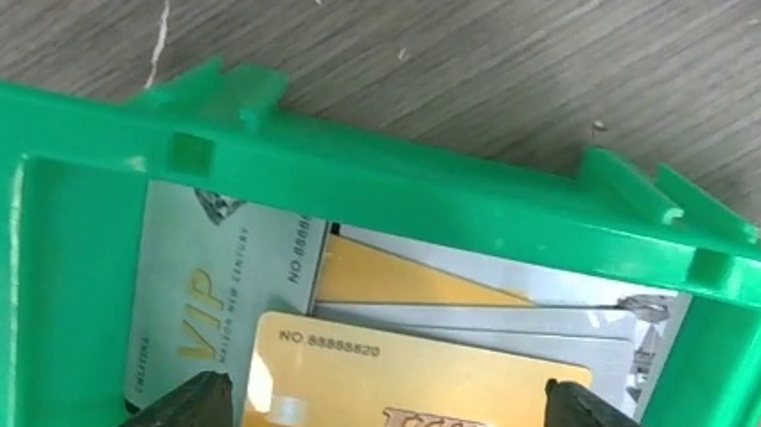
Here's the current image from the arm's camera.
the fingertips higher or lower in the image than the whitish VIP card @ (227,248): lower
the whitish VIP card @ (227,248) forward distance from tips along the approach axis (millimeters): 45
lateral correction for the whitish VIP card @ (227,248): left
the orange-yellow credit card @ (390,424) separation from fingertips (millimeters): 55
